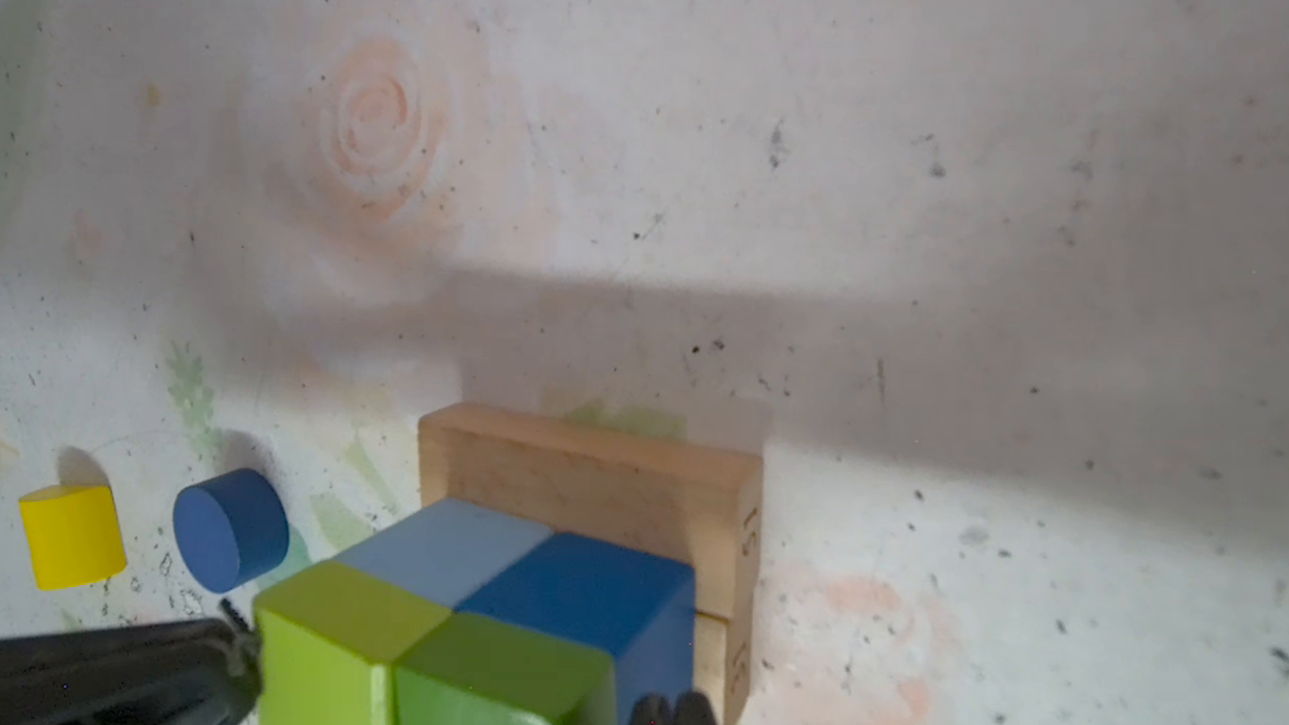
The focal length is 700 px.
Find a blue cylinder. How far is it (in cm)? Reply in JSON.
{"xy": [229, 521], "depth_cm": 19.0}
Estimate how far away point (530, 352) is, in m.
0.154
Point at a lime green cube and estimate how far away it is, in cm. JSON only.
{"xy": [340, 624], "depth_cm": 10.8}
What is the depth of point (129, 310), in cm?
22.2
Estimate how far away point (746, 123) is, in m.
0.125
